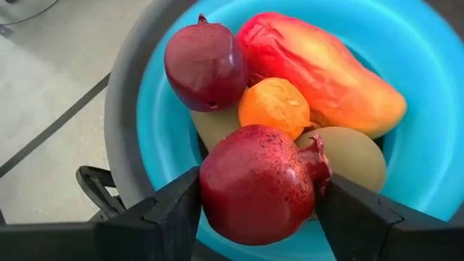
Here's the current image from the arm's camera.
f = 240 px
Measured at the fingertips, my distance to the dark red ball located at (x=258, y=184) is 26 millimeters.
